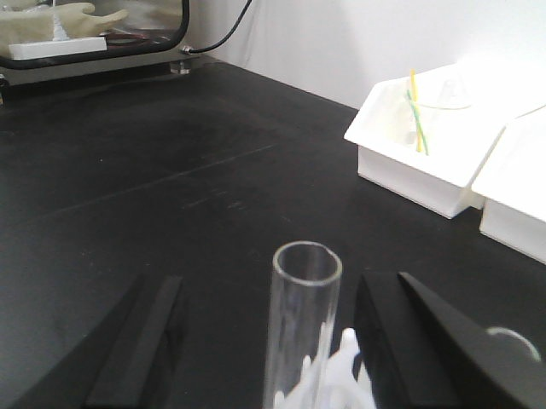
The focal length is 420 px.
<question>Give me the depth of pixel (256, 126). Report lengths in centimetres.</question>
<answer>76.4 cm</answer>
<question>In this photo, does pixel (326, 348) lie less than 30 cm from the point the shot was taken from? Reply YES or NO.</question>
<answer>YES</answer>
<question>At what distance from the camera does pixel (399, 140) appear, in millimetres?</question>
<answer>534 mm</answer>
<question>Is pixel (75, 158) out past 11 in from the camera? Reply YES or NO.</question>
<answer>YES</answer>
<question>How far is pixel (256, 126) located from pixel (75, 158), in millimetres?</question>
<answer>306 mm</answer>
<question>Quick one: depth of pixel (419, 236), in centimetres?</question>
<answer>47.3 cm</answer>
